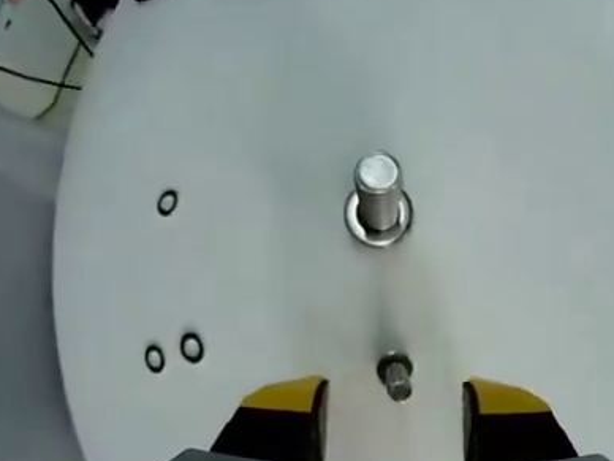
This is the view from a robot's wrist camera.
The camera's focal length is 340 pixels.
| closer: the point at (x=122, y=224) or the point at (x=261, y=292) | The point at (x=261, y=292) |
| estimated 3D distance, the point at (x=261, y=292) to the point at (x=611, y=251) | 0.22 metres |
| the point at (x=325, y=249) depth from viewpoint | 0.19 metres |
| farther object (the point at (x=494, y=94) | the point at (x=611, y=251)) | The point at (x=494, y=94) |
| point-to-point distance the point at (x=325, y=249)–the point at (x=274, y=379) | 0.08 metres |
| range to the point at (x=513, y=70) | 0.19 metres |
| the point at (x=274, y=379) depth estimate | 0.18 metres |
